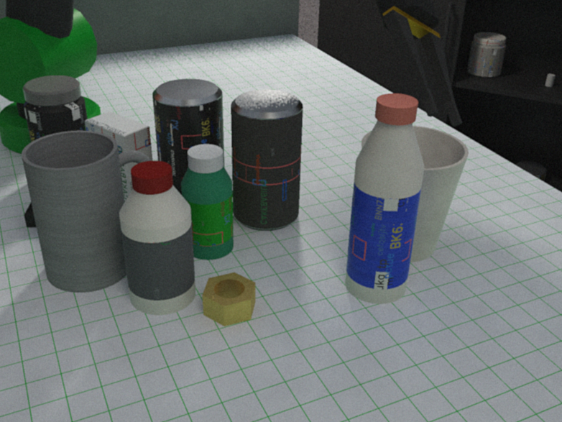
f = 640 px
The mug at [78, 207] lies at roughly 49cm from the camera.
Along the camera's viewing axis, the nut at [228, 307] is 49cm out.
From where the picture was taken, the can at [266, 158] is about 57cm away.
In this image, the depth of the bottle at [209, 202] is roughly 55cm.
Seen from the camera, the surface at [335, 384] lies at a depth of 45cm.
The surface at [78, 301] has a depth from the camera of 52cm.
